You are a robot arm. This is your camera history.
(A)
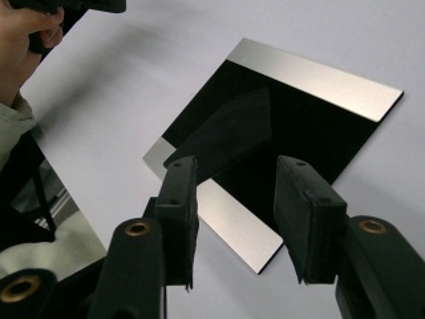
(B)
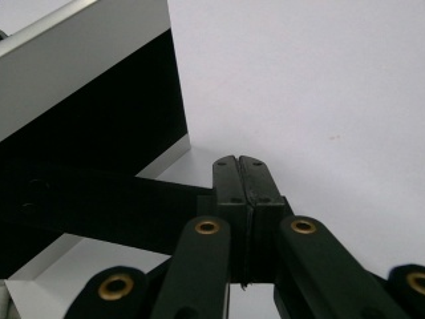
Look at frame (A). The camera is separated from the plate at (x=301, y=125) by 8.8 in.
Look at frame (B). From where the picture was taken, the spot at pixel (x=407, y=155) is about 8.6 in away.
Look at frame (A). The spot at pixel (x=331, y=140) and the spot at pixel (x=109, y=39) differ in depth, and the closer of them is the spot at pixel (x=331, y=140).
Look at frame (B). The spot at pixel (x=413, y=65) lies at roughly 10.5 in from the camera.
